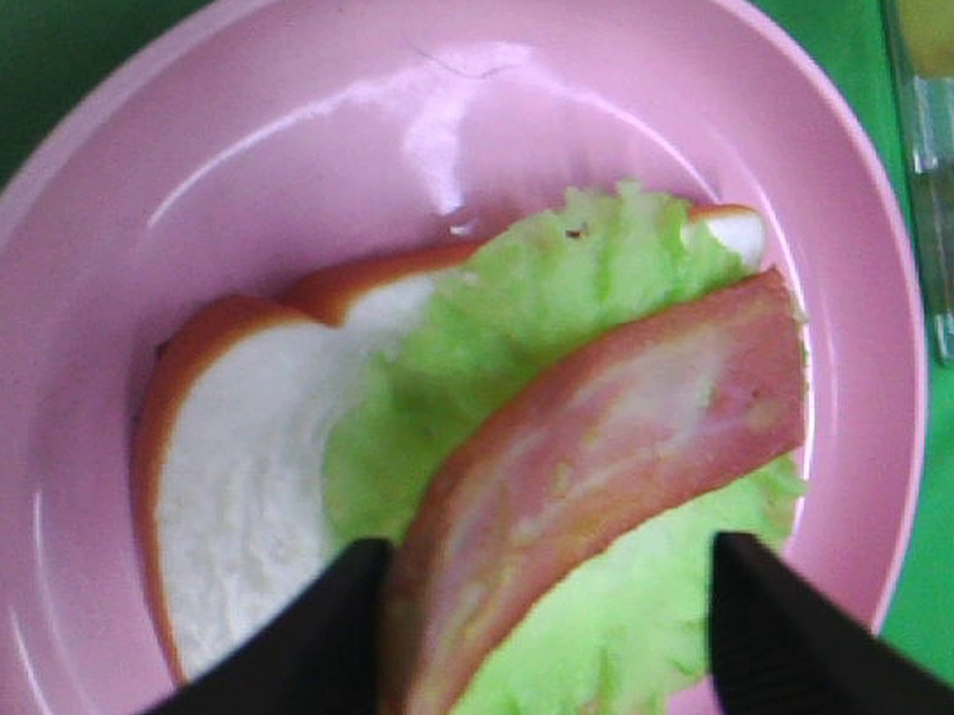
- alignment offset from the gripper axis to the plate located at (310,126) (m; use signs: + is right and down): (-0.040, -0.058)
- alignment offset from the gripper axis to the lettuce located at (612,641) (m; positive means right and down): (0.014, 0.047)
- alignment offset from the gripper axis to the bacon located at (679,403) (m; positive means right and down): (0.028, -0.003)
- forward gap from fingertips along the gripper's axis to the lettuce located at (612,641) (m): 0.050
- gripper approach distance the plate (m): 0.056
